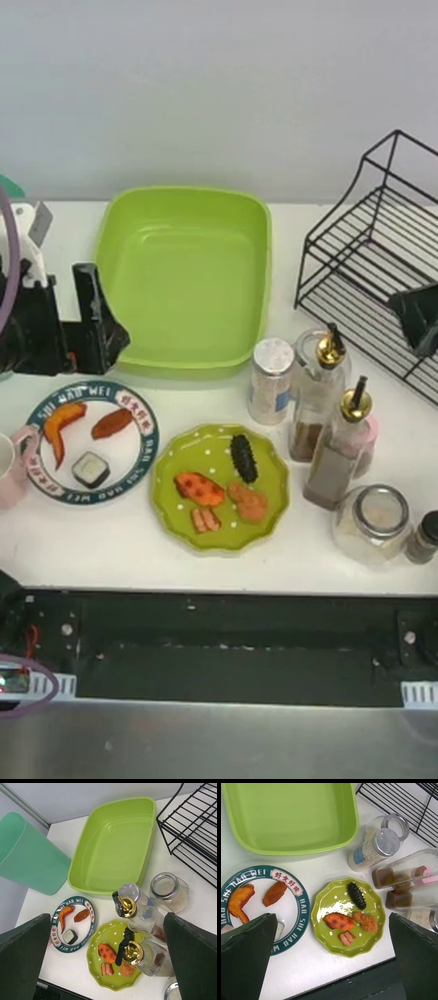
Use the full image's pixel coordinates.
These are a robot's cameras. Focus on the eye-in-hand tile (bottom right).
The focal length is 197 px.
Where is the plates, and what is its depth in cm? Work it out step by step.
Location: (335, 943)
Endpoints: (338, 880), (358, 954)
Apparent size = sqrt((358 - 338)**2 + (954 - 880)**2) = 77 px
Actual size ~ 18.9 cm
Depth = focal length * actual size / apparent size = 197 * 18.9 / 77 = 48.4 cm
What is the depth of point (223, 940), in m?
0.09
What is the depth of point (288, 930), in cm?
45.3
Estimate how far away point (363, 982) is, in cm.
50.0
